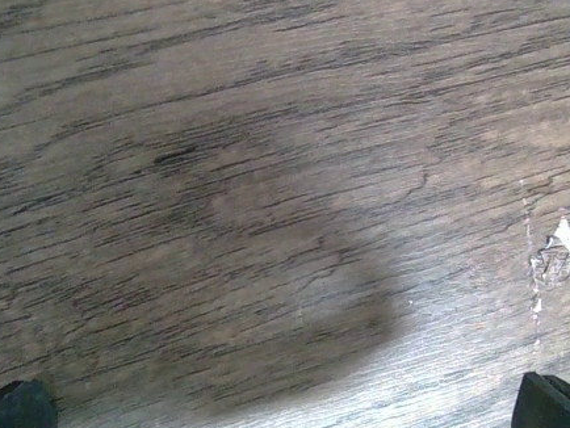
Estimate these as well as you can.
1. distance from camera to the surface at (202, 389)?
10 centimeters
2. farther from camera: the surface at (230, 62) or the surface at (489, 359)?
The surface at (489, 359)
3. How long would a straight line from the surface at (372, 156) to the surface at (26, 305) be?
7 centimeters
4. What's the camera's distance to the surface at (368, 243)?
11 centimeters
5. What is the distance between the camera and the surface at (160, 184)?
10 centimeters
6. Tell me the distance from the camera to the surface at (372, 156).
11 centimeters
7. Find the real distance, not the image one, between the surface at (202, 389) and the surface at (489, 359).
7 centimeters
